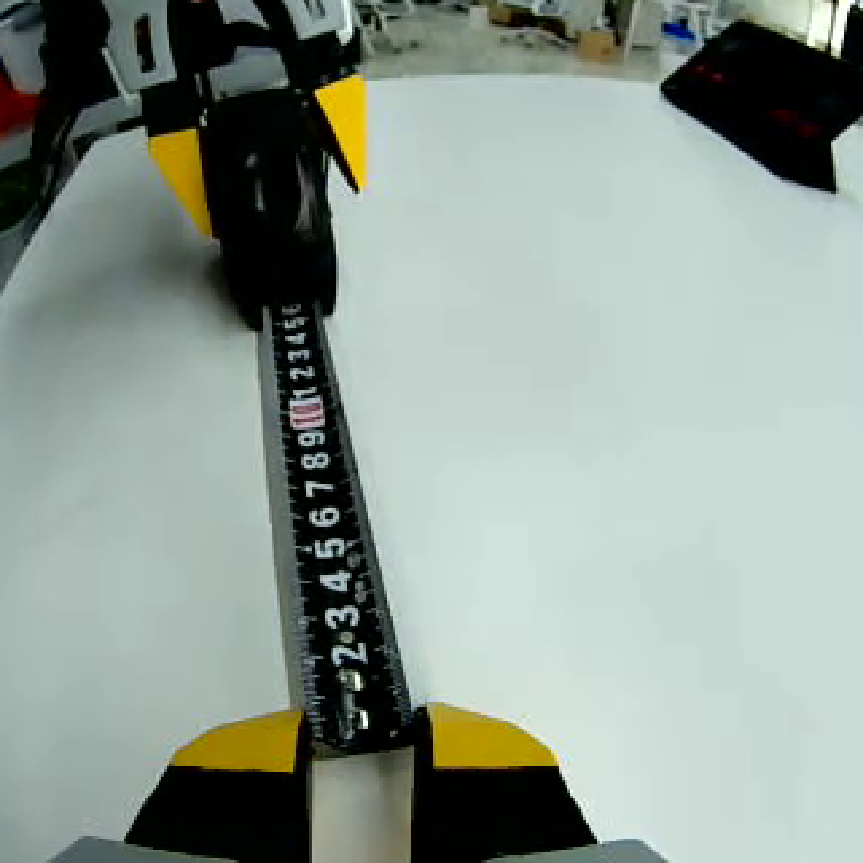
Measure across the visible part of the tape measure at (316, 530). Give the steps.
True size ≈ 2.4 cm
Endpoints: (279, 539), (368, 519)
Apparent size = √((368 − 279)² + (539 − 519)²) = 91 px
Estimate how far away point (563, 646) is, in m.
0.133
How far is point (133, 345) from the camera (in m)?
0.228
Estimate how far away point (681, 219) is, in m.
0.277
